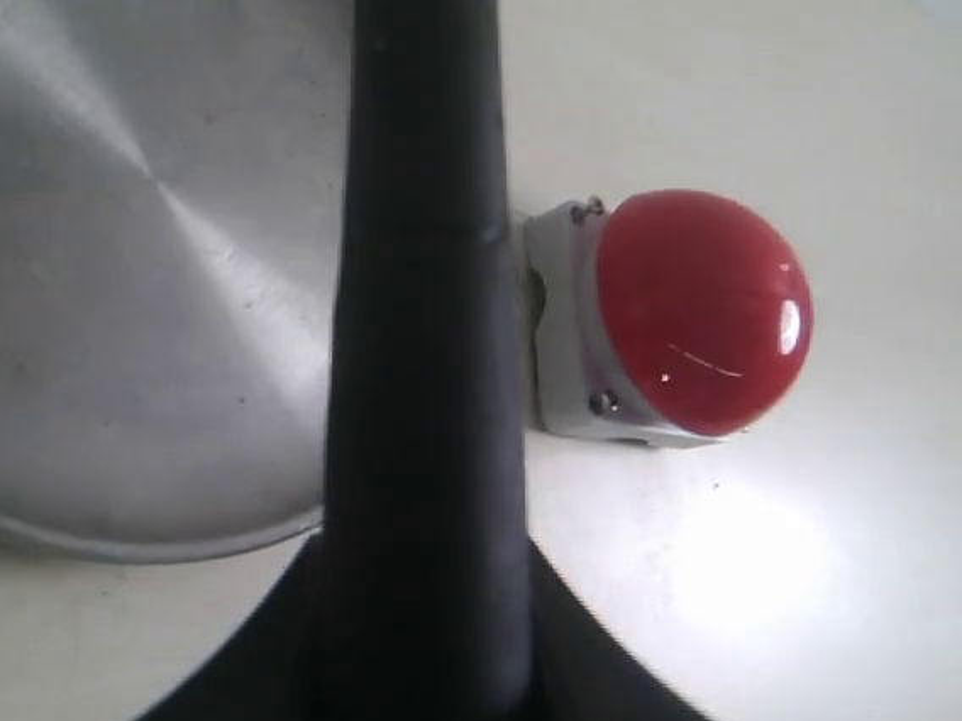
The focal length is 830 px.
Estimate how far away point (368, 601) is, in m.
0.073
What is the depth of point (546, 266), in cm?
30.2
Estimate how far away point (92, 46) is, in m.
0.219
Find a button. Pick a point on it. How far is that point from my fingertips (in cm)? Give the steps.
Where the fingertips would meet: pixel (428, 590), depth ≈ 12.0 cm
Button: pixel (700, 308), depth ≈ 26.9 cm
Ahead = object depth − fingertip depth = 26.9 − 12.0 = 14.9 cm
Right of the fingertips ≈ 8.9 cm
Down from the fingertips ≈ -5.1 cm
Distance = √(ahead² + right² + down²) = √(14.9² + 8.9² + (-5.1)²) = 18.1 cm
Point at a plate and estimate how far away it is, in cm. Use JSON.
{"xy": [82, 305], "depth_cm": 20.6}
